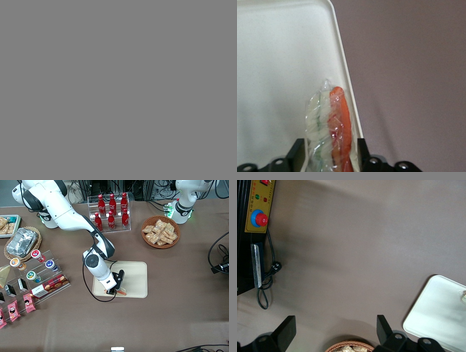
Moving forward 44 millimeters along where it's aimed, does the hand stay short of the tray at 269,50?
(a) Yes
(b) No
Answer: (a)
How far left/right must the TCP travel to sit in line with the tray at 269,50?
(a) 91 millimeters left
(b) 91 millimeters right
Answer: (a)
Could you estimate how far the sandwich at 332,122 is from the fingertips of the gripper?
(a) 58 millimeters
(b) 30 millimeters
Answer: (b)
